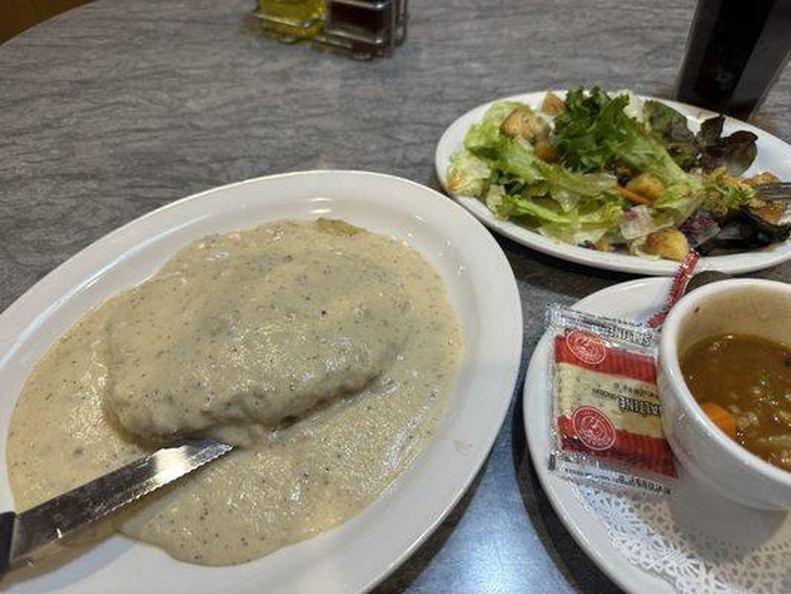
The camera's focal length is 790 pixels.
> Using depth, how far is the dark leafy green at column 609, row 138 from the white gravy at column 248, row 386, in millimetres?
252
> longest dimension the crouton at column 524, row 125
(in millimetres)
27
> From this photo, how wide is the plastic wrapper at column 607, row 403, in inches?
1.8
